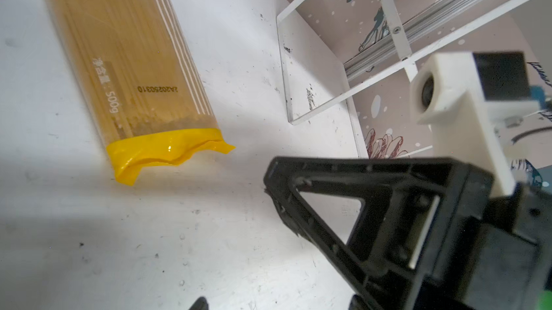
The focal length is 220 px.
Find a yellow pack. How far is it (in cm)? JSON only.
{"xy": [118, 24], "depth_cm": 14.1}
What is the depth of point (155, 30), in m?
0.161
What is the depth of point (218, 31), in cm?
25.8
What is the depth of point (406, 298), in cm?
7.8
